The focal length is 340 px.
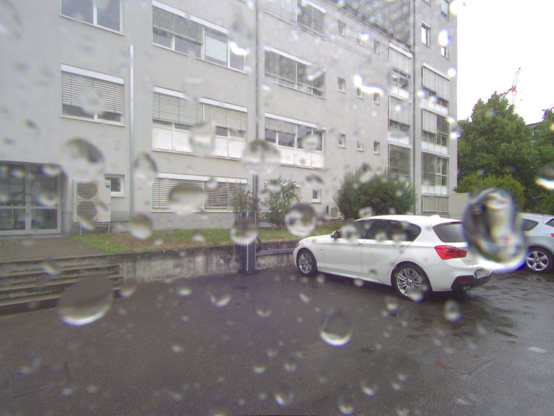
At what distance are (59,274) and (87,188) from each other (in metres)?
5.62

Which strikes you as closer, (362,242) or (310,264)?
(362,242)

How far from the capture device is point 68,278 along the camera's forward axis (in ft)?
19.2

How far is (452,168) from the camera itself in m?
28.4

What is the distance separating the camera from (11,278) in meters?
5.35

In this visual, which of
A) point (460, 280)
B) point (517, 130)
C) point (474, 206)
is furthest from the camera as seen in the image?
point (517, 130)

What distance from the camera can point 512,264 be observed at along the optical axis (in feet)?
33.1

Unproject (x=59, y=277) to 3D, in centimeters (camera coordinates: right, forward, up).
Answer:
(-373, 576, -115)

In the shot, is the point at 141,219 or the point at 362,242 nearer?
the point at 362,242

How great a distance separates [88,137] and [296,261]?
810 centimetres

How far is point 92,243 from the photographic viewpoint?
27.0 ft

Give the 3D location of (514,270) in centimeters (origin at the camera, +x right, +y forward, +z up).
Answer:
(630, 906, -160)

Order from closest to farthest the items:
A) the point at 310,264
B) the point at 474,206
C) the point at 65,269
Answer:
the point at 65,269, the point at 310,264, the point at 474,206

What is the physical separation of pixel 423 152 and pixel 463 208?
10120mm

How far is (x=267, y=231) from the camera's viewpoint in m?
13.0

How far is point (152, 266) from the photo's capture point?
7.05 metres

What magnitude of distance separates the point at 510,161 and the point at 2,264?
3948 centimetres

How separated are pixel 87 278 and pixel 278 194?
8.90 metres

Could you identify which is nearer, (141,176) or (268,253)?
(268,253)

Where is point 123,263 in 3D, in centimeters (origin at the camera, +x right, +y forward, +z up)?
(-305, 671, -107)

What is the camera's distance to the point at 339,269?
23.6 ft

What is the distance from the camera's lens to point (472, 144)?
36.1m

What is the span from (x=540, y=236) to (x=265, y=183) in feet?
34.1
